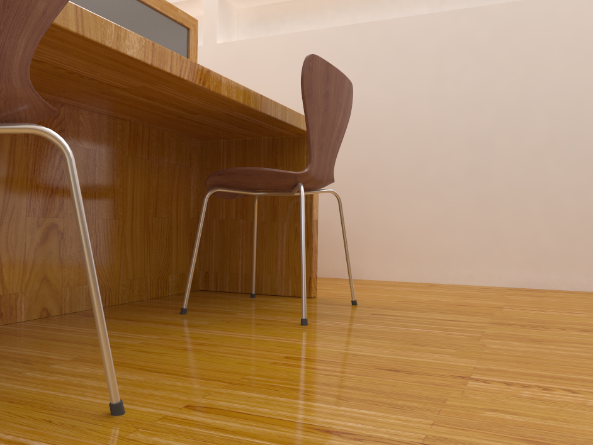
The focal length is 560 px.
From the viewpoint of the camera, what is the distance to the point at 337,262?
2670 millimetres

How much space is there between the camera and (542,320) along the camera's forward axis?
151cm

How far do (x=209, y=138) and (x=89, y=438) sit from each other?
4.88 ft

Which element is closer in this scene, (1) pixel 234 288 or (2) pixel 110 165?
(2) pixel 110 165

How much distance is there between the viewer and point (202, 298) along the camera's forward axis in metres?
1.85

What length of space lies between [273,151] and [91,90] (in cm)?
76

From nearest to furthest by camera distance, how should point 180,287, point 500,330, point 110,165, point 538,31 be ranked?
point 500,330 < point 110,165 < point 180,287 < point 538,31

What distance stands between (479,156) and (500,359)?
5.02 feet

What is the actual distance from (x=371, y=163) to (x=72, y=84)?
5.25 ft

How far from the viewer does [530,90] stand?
7.68ft

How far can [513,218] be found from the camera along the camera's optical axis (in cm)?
236

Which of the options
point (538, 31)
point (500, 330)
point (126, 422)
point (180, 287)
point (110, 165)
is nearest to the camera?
point (126, 422)

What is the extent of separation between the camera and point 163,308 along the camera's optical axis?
1611mm

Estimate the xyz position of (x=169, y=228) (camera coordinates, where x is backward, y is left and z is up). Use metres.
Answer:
(-1.90, 0.43, -0.02)

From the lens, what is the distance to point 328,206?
269 cm

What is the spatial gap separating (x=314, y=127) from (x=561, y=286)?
141cm

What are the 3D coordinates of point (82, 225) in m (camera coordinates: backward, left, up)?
(-0.68, 0.26, 0.00)

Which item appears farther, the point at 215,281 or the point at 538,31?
the point at 538,31

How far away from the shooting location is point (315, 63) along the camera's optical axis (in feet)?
4.71

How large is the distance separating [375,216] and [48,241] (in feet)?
5.07

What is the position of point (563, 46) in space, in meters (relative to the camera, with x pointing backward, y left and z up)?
(-2.29, -1.09, 0.72)

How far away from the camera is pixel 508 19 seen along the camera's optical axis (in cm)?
238

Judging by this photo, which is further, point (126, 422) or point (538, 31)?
point (538, 31)
